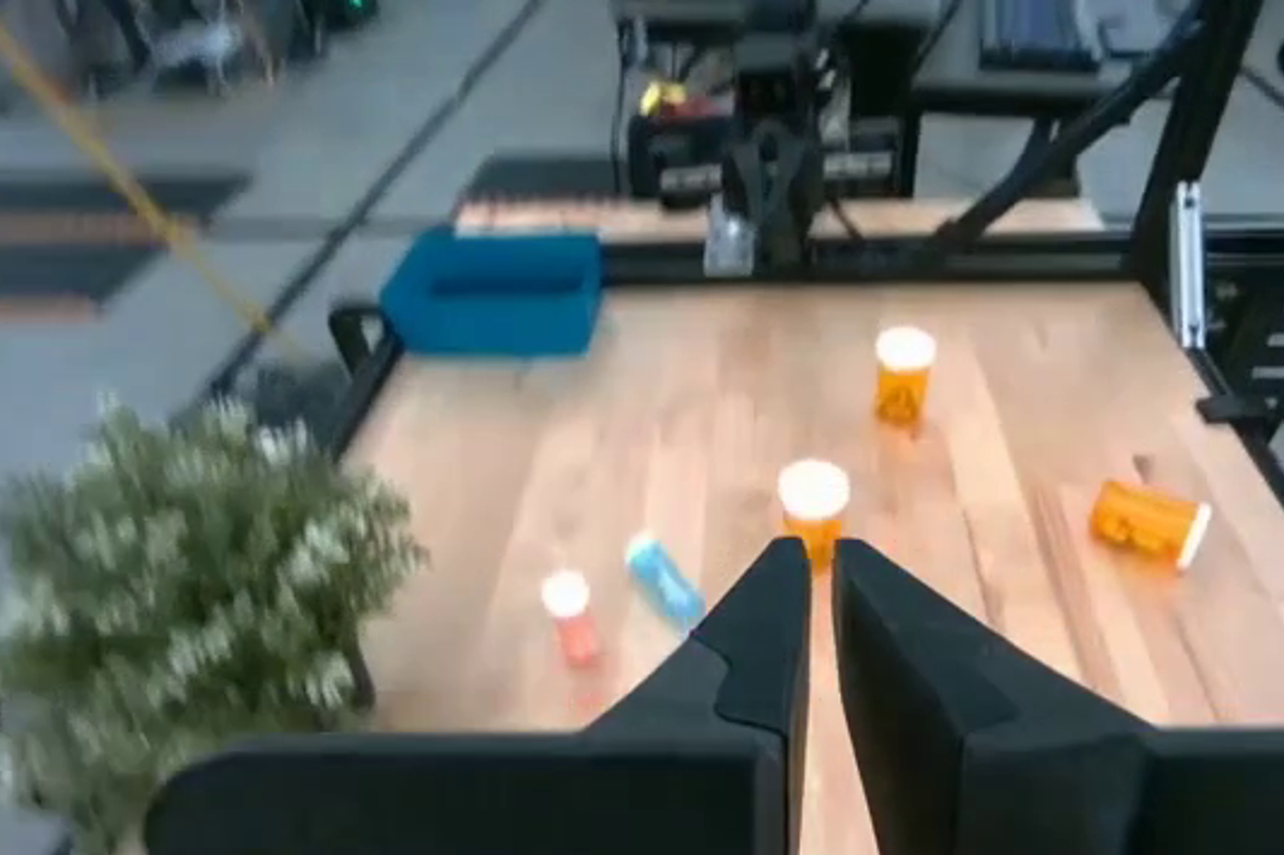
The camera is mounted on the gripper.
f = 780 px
<question>How wide should I open the fingers to get around the small orange medicine bottle at (1155, 521)? Report lengths in centimeters.</question>
<answer>4.4 cm</answer>
<question>What's the camera's distance to the light blue bottle at (678, 600)? Report lengths in centimeters.</question>
<answer>49.9 cm</answer>
